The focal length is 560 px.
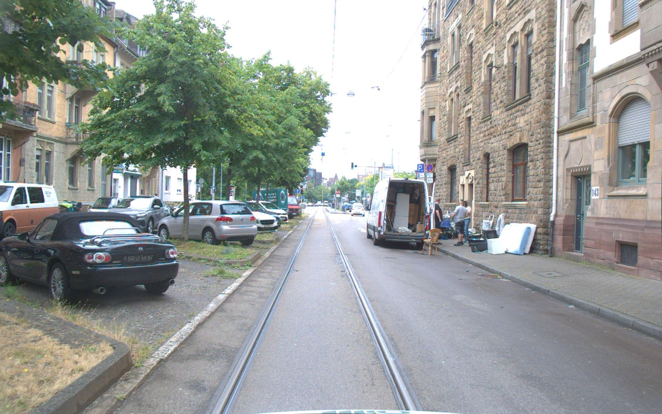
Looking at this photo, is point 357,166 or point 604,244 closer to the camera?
point 604,244

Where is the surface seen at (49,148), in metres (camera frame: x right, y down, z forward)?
(-15.76, -2.90, 30.55)

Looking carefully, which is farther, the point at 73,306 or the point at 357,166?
the point at 357,166

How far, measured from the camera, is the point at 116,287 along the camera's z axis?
7854 millimetres

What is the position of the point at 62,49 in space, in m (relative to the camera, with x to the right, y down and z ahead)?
(-2.69, -1.44, 5.48)

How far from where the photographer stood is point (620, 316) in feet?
27.9

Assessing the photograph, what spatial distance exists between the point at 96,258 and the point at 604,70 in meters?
12.7

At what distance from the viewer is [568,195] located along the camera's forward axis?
1624 cm

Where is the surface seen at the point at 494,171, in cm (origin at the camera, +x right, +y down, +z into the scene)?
(633, -121, 2226)

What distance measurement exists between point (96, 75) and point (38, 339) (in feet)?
8.70

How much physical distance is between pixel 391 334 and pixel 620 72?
33.1ft

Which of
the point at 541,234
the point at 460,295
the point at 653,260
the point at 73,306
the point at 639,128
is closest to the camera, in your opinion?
the point at 73,306

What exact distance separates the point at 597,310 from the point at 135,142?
11.5 meters

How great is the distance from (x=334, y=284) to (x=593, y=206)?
25.7 ft

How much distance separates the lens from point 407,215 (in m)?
22.5

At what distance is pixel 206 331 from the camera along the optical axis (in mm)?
6563

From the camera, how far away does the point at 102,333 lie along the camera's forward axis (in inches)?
217

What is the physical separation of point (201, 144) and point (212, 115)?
2.66 ft

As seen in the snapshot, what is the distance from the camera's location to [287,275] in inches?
470

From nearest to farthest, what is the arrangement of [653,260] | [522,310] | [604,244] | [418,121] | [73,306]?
[73,306]
[522,310]
[653,260]
[604,244]
[418,121]

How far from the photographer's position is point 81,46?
535 centimetres

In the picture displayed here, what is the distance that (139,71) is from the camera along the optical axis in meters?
14.5

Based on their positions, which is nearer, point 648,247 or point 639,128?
point 648,247
